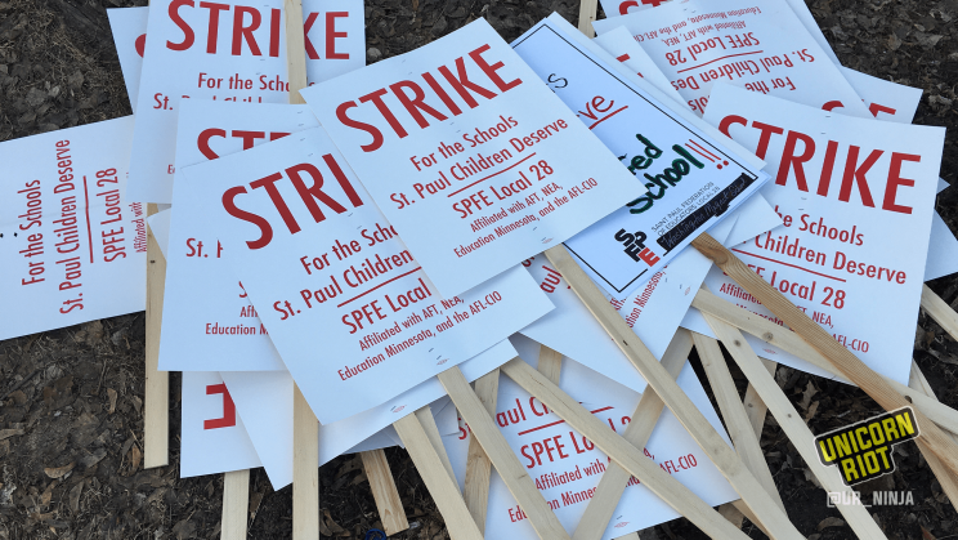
Distance of the cardboard sign located at (x=341, y=277) from the lens? Round it.
Answer: 1.3 metres
Distance of pixel (x=634, y=333) from the lens? Round it.
Answer: 1.3 metres
Distance of the wooden stake located at (x=156, y=376) from the lens? Round it.
Answer: 1.4 metres
Distance of pixel (x=317, y=66) from the lens? Round it.
Answer: 1.6 metres
